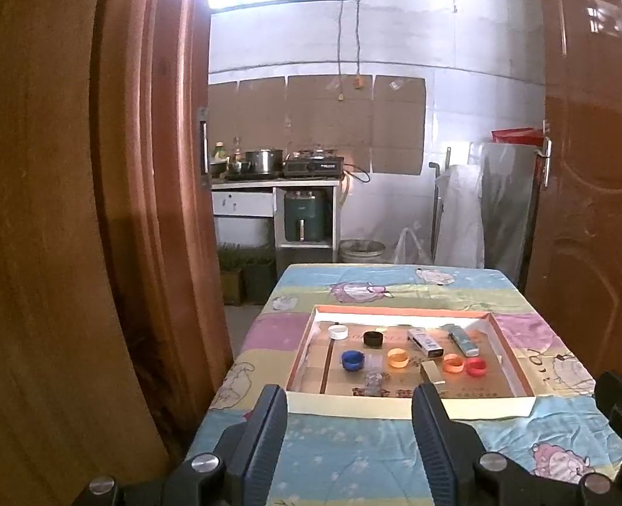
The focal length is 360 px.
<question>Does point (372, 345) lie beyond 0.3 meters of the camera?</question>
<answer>Yes</answer>
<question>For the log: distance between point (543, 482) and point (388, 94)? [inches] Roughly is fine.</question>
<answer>94 inches</answer>
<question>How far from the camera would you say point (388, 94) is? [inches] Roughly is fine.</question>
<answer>84 inches</answer>
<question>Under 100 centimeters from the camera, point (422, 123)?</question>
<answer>No</answer>
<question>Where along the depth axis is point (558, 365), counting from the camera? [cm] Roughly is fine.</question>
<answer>43 centimeters</answer>
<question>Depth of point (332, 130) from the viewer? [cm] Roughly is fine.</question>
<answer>226 centimeters</answer>
